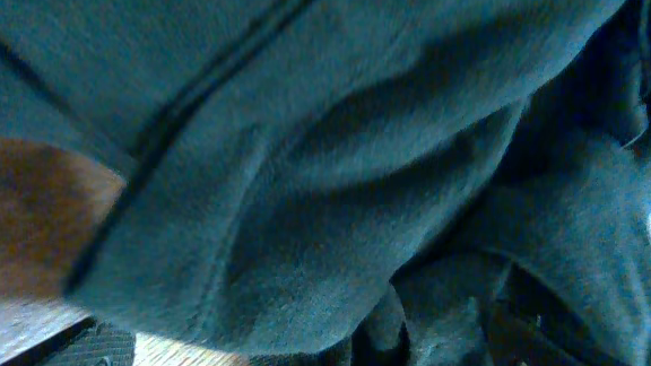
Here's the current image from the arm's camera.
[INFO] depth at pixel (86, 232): 88 mm
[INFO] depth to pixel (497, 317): 92 mm
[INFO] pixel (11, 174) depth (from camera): 78 mm
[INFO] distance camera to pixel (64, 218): 85 mm
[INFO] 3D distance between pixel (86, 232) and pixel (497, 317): 104 mm
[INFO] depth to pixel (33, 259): 84 mm
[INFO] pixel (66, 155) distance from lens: 82 mm
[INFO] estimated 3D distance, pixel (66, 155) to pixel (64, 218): 15 mm
